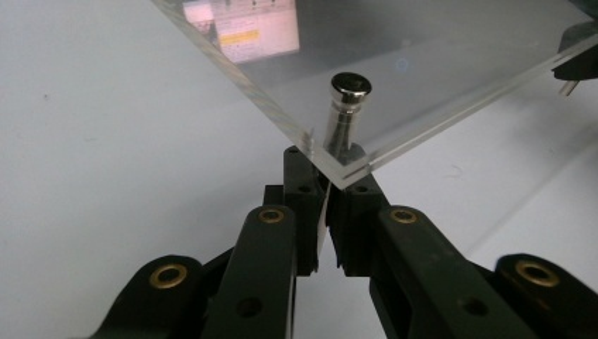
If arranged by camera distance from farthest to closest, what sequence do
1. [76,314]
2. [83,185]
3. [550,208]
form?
1. [550,208]
2. [83,185]
3. [76,314]

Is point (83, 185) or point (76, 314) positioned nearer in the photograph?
point (76, 314)

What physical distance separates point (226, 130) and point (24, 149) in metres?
0.08

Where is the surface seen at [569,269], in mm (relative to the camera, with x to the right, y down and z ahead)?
(152, 56, 171)

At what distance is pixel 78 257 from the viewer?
0.364 feet

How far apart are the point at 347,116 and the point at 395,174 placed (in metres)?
0.10

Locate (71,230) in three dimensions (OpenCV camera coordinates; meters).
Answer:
(-0.086, 0.023, 0.115)

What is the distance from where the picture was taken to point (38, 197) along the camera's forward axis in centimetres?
11.7

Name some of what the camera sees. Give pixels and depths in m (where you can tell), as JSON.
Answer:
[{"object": "plate", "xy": [425, 64]}, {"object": "pin", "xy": [349, 88], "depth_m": 0.083}]

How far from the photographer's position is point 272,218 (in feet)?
0.24

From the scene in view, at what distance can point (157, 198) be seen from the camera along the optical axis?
129mm

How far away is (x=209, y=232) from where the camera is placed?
128 mm

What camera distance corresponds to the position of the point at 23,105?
134 mm

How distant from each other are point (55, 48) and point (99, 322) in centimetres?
13.5

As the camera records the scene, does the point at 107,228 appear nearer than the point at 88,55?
Yes

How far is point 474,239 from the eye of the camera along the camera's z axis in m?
0.16

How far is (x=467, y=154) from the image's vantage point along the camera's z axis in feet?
0.65

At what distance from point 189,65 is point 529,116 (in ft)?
0.83
